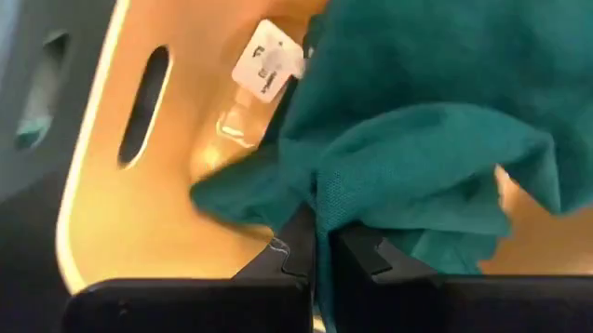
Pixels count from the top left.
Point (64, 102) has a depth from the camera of 164 mm.
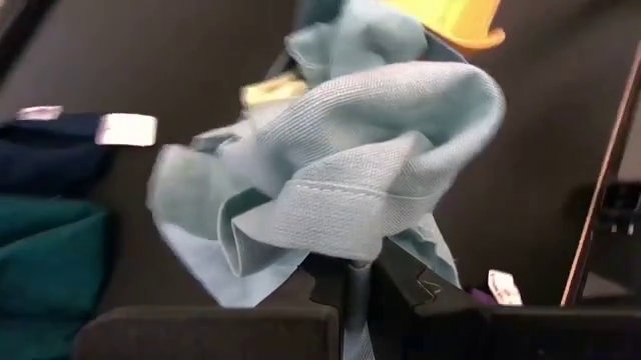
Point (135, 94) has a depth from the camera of 369 mm.
